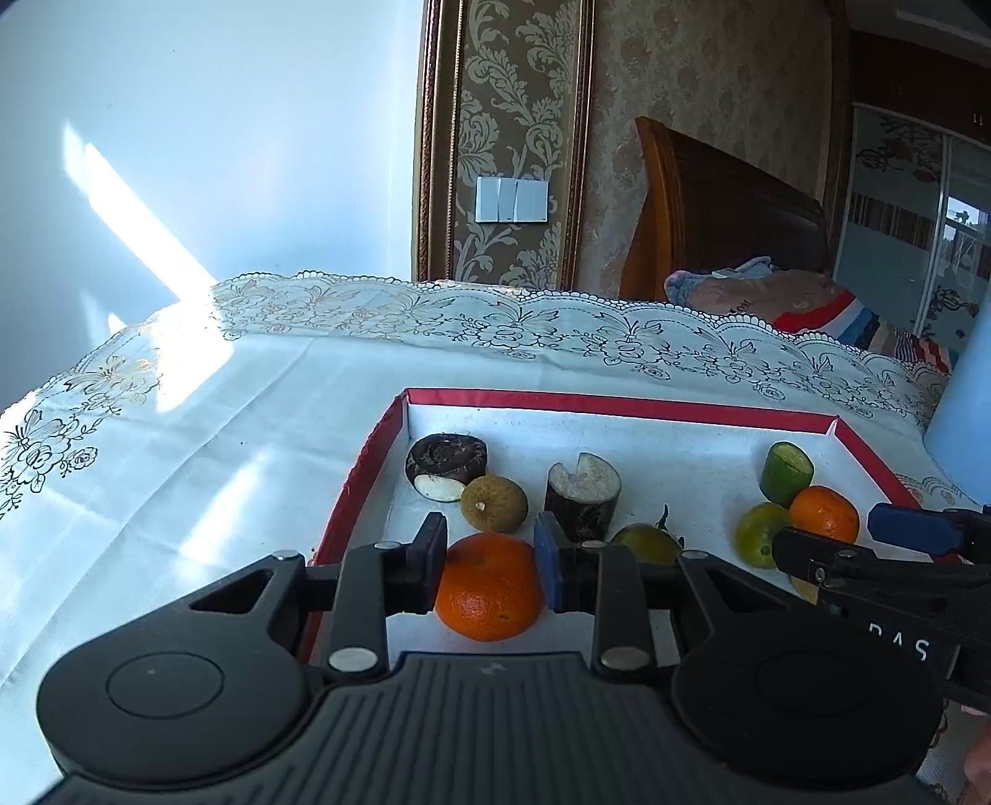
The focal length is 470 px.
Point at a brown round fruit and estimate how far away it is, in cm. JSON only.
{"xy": [494, 503], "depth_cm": 20.4}
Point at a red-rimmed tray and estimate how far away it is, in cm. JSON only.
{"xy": [619, 406], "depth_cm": 27.4}
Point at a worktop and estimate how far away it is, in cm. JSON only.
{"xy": [186, 433], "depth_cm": 26.5}
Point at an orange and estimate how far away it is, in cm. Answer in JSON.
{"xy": [489, 586], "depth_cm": 15.2}
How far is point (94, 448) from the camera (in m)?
0.236
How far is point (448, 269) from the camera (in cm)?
83.3
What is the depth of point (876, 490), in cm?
22.4
